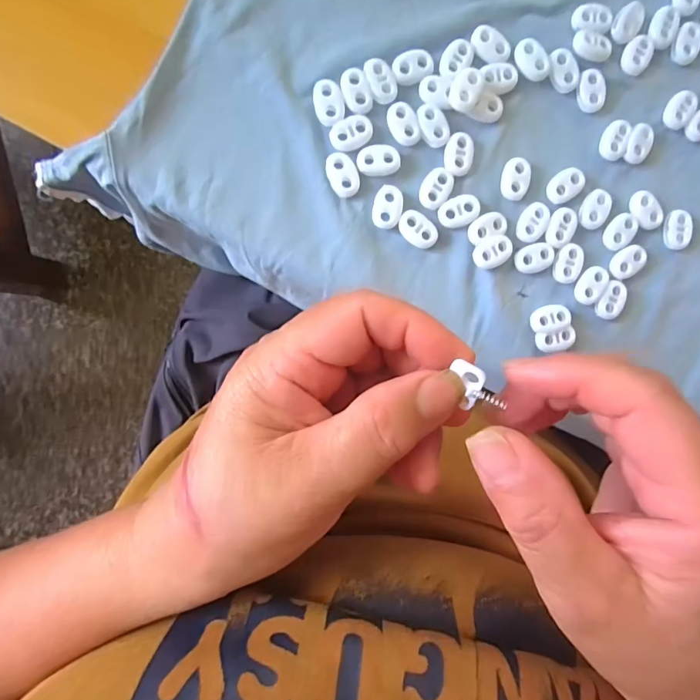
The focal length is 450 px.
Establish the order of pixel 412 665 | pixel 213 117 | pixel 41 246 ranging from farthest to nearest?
pixel 41 246 → pixel 213 117 → pixel 412 665

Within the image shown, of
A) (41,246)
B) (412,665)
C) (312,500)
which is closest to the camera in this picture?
(312,500)

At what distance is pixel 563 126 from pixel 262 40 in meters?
0.17

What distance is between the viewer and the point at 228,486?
140mm

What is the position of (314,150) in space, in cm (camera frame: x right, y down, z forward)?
(-1.7, -10.3, 23.2)

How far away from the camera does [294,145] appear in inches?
9.09

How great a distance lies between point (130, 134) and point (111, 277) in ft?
1.95

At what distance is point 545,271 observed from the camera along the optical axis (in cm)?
24.5

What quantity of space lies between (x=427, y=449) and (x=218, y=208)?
0.16 meters

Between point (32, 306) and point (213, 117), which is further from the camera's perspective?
point (32, 306)

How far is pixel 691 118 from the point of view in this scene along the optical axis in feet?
0.78

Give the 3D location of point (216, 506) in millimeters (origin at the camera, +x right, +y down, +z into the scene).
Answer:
(-40, 47, 141)

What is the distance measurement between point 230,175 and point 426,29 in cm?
12.7

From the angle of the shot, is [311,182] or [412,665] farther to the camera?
[311,182]

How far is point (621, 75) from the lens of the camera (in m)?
0.24

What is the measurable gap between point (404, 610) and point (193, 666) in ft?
0.25

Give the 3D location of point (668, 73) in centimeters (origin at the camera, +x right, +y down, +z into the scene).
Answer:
(18.0, -15.7, 24.0)

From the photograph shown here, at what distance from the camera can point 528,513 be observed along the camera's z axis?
129 millimetres

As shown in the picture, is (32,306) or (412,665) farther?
(32,306)

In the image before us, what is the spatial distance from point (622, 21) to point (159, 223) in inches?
11.09

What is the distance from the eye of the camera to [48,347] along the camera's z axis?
0.77 metres

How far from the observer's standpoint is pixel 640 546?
0.415 ft

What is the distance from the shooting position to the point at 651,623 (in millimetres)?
124
